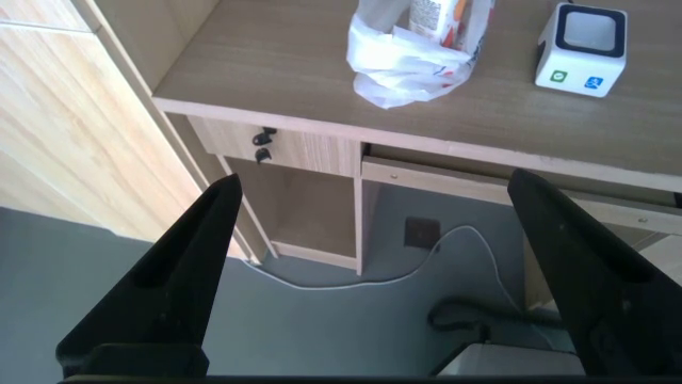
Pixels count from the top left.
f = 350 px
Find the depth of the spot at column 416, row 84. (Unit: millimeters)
Roughly 464 mm.
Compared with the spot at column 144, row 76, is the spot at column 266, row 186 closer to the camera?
No.
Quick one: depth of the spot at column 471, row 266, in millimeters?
Roughly 1127 mm.
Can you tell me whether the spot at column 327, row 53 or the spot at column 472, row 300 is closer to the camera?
The spot at column 327, row 53.
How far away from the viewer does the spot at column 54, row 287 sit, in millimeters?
Roughly 1103 mm.
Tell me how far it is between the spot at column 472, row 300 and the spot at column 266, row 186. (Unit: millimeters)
Roughly 698 mm.
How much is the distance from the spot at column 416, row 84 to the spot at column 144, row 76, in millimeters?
Roughly 394 mm.
